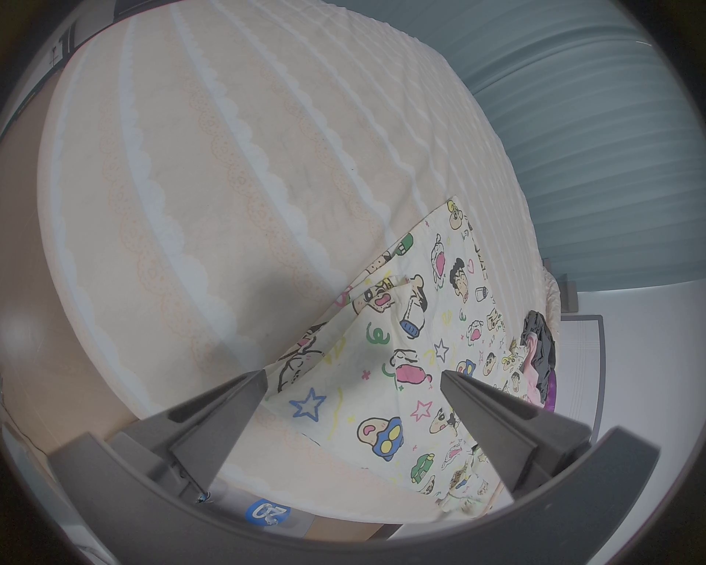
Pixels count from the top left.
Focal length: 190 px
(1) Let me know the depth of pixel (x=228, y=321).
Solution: 0.101 metres
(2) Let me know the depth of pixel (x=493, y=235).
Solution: 0.354 metres
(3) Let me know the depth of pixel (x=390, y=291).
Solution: 0.148 metres
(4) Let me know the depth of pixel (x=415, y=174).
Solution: 0.214 metres
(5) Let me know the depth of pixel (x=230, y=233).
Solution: 0.106 metres
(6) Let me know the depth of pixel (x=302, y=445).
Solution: 0.113 metres
